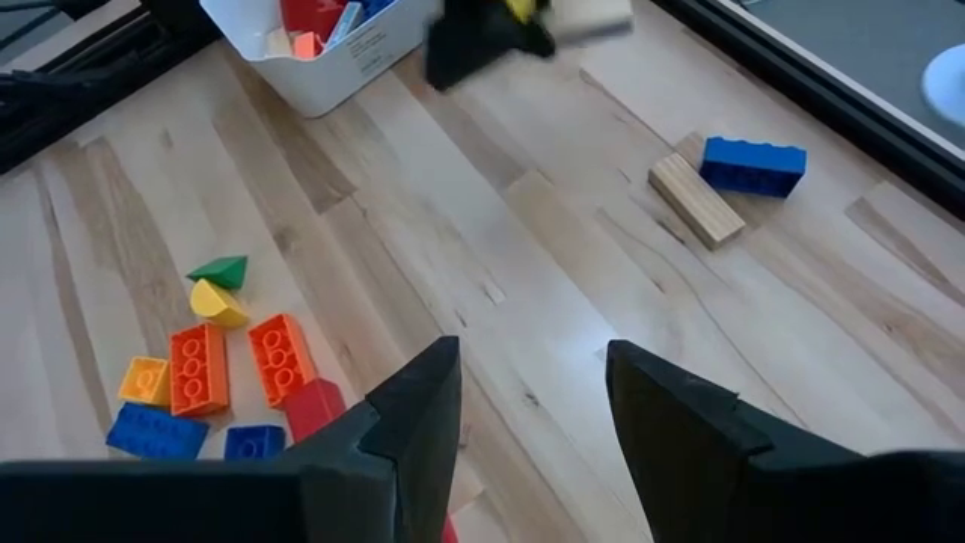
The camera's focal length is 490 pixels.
(1) Suppose the image is rotated 180 degrees. Which of the yellow block at x=216, y=306 or the red block at x=312, y=406 would end up nearer the top edge?
Solution: the red block
(2) Turning the photo upside down by flipping it top to bottom, on which side would the yellow block at x=216, y=306 appear, right or left?
Solution: left
(3) If you removed whichever of the blue brick at x=159, y=436 or the red block at x=312, y=406 is further left in the image, which would remain?
Solution: the red block
(4) Taking x as the pixel column, increasing rightward, which object would argmax over x return: the red block at x=312, y=406 or the blue brick at x=159, y=436?
Solution: the red block
(5) From the camera's view, to sweep the yellow block at x=216, y=306 away from the gripper, do you sweep to the right?
Solution: no
